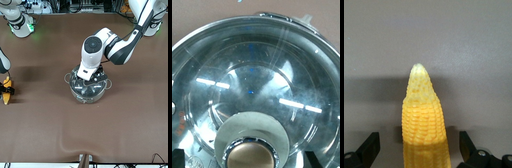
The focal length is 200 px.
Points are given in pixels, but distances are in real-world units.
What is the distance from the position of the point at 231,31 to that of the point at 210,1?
0.494 feet

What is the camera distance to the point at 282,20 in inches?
7.38

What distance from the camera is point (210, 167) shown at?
22.1 centimetres

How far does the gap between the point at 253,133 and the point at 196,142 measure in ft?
0.312

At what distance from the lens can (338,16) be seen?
12.56 inches

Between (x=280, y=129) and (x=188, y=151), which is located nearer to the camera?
(x=280, y=129)

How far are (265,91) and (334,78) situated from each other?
0.070 meters

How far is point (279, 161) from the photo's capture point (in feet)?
0.564

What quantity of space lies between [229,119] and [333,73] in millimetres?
109

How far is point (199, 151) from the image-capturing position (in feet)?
0.728

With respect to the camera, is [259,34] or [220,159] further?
[259,34]

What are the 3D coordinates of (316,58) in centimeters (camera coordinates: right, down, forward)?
(6.0, -2.5, 19.8)

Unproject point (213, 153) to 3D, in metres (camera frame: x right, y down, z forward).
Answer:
(-0.047, 0.075, 0.219)

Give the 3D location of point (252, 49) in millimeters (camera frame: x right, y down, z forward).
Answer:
(-4, -35, 207)

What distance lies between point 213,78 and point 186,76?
28 mm

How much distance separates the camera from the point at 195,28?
322mm

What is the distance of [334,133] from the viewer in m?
0.209

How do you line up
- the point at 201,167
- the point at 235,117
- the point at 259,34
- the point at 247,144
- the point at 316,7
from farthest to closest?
1. the point at 316,7
2. the point at 201,167
3. the point at 259,34
4. the point at 235,117
5. the point at 247,144

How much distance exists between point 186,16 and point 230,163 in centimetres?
25.2

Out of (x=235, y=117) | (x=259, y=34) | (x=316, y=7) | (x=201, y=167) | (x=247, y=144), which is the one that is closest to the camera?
(x=247, y=144)

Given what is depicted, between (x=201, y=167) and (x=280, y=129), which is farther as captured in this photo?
(x=201, y=167)

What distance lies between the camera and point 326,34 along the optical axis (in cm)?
32.3

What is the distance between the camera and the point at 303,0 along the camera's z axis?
12.40 inches
